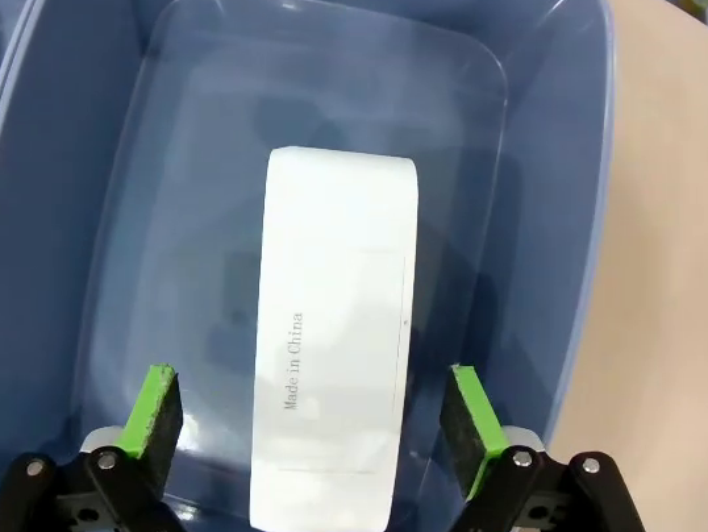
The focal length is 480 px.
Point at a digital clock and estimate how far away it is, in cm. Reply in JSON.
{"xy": [337, 306], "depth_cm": 13.5}
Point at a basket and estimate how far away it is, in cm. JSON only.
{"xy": [548, 173], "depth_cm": 16.2}
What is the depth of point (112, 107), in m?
0.203
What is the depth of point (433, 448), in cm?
21.1
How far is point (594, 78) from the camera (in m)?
0.133
